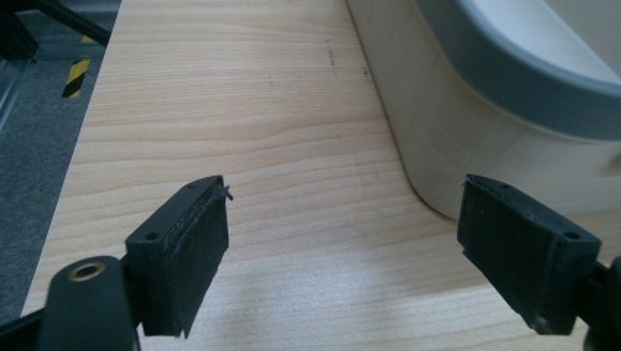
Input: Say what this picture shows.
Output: Two black gripper fingers are above a pale wood-grain table, with part of a white container with a grey rim at the upper right.
Input: Camera-to-spot at pixel column 218, row 325 range in inches? Format: JSON
Output: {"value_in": 4.9}
Input: what is distance of the spot at pixel column 216, row 277 to the camera
Give it in inches. Format: JSON
Output: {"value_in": 5.3}
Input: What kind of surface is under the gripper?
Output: It is a light tabletop with a wood grain.
Input: The spot at pixel column 79, row 160 is how far from the spot at pixel column 218, row 325 in inches? Format: JSON
Output: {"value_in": 4.5}
Input: In terms of depth, which comes first from the camera: the tub at column 469, row 138 or the spot at pixel column 79, row 160? Format: JSON
Output: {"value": "tub at column 469, row 138"}
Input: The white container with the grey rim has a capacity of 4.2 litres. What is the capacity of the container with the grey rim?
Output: 4.2 litres
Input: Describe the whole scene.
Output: A gripper's two black fingers reach in from the lower corners over a mostly bare, light wood-grain table. A white container with a grey rim stands at the upper right, partly out of frame. Past the table's left edge there is a grey floor with a bit of yellow and black striped marking.
